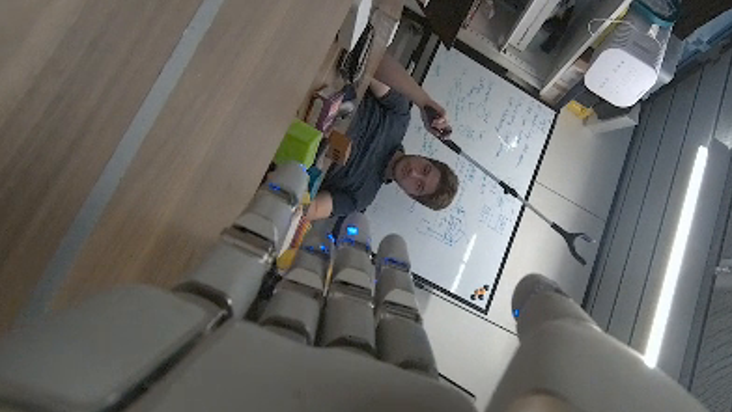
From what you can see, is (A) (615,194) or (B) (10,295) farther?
(A) (615,194)

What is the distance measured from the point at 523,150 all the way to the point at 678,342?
1.169 meters

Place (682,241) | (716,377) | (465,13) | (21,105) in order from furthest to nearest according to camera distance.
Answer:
(682,241), (716,377), (465,13), (21,105)

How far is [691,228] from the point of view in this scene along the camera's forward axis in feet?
5.357

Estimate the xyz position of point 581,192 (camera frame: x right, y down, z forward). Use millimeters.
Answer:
(1337, -76, 2392)

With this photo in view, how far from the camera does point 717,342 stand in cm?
139.3

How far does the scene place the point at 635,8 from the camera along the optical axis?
180.1 cm

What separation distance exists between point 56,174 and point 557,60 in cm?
248.5

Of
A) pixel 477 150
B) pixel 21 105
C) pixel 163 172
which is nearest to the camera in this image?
pixel 21 105

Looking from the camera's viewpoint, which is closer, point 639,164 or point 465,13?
point 465,13

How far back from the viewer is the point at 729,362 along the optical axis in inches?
51.94

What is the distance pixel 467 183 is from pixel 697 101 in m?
1.342

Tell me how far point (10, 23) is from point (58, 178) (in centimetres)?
7.0

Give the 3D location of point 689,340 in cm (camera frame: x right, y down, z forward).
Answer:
(137.4, 52.3, 151.5)

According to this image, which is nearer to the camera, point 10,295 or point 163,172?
point 10,295

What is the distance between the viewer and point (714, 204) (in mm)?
1655

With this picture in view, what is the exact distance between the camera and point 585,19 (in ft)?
6.712

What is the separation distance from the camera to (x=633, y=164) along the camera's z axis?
237.9 cm

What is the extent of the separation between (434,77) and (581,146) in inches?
40.51

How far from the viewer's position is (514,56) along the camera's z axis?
233.4cm

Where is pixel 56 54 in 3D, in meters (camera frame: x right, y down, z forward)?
(-0.117, -0.053, 0.191)

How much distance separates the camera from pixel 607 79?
1900mm

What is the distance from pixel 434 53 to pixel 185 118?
213.3 cm
